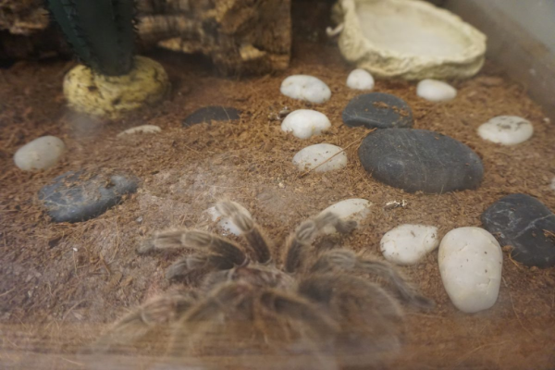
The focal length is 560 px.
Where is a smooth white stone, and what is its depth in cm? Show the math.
Location: (471, 268)
Edges: (465, 228), (476, 311)
Apparent size = sqrt((476 - 465)^2 + (311 - 228)^2) = 84 px
Physical size: about 4.1 cm
Distance from the camera = focal length * physical size / apparent size = 560 * 4.1 / 84 = 27.3 cm
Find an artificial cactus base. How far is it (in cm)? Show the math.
Location: (116, 89)
Edges: (65, 95), (168, 82)
Apparent size = sqrt((168 - 65)^2 + (95 - 82)^2) = 104 px
Physical size: about 7.6 cm
Distance from the camera = focal length * physical size / apparent size = 560 * 7.6 / 104 = 40.9 cm
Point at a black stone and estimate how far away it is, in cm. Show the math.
Location: (420, 161)
Edges: (359, 149), (483, 172)
Apparent size = sqrt((483 - 359)^2 + (172 - 149)^2) = 126 px
Physical size: about 7.2 cm
Distance from the camera = focal length * physical size / apparent size = 560 * 7.2 / 126 = 32.0 cm
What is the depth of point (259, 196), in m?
0.30
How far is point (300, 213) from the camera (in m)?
0.29
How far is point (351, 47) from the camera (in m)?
0.47
